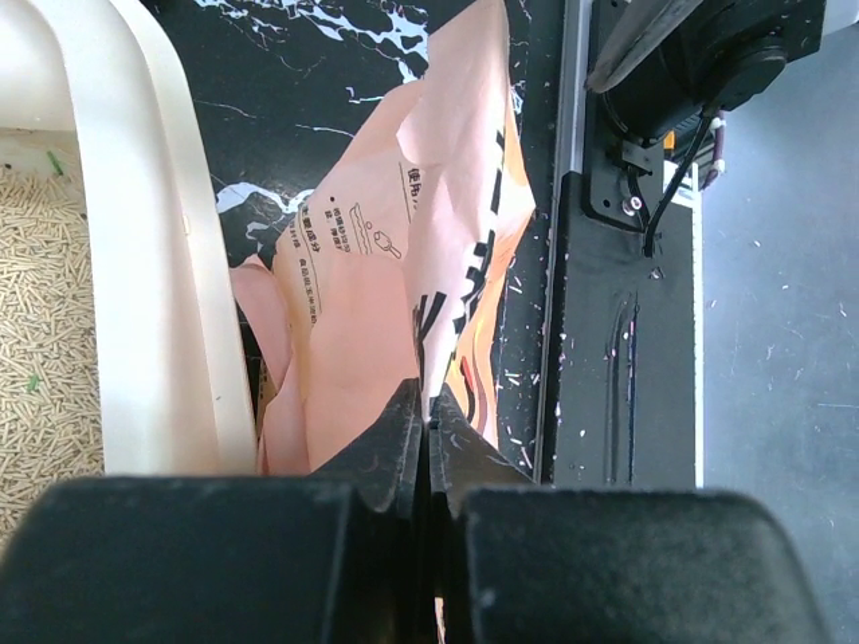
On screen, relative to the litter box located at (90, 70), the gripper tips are lower.
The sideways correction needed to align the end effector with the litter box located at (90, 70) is 10.8 cm to the left.
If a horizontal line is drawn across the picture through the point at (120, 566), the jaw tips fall above it.
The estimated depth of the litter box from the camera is 16.6 cm.
